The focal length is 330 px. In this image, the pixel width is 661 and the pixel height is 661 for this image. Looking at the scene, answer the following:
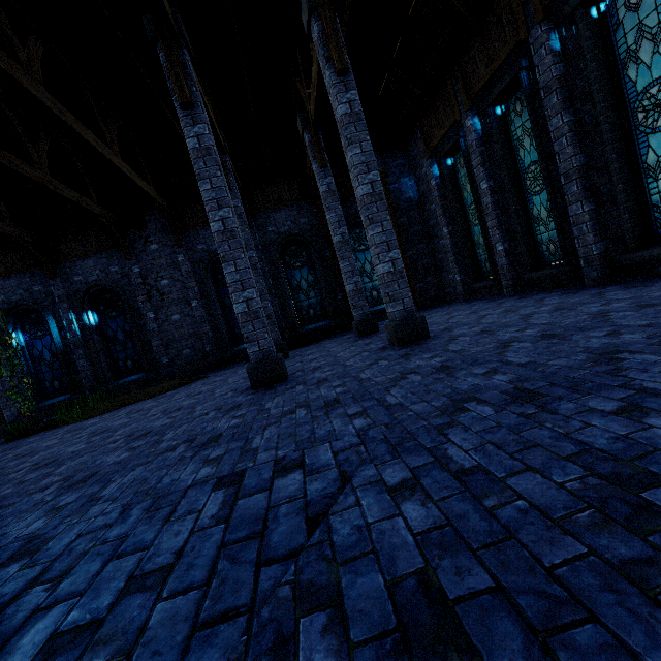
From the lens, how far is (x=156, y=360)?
45.1 feet

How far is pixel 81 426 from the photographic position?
8.45 metres

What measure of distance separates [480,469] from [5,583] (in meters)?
3.08

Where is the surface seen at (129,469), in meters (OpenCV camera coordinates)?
(-2.27, 1.57, 3.74)

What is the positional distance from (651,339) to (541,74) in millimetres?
7219

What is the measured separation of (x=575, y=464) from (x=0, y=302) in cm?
1837

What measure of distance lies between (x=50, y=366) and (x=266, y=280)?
31.6 feet

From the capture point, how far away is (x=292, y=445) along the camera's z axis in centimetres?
307

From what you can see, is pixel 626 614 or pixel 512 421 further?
pixel 512 421

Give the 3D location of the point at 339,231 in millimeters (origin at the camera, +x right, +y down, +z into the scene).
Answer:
(283, -3178, 10648)

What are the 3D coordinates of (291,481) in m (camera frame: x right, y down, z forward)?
(-0.28, 1.11, 2.43)

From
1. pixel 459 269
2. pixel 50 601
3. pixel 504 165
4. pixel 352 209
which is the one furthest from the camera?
pixel 352 209

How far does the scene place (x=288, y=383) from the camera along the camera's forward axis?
6.21 meters

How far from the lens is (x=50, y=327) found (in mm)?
13031

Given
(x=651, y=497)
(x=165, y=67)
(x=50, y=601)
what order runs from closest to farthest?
(x=651, y=497) → (x=50, y=601) → (x=165, y=67)

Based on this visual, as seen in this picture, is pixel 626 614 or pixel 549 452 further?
pixel 549 452

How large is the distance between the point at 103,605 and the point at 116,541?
2.23ft

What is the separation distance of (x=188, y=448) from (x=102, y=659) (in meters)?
2.61

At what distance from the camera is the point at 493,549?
1.34m

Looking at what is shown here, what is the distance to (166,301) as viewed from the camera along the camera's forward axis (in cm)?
1372

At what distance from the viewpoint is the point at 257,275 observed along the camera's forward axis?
34.2 feet

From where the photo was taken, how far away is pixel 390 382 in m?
4.28

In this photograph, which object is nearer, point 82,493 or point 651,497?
point 651,497
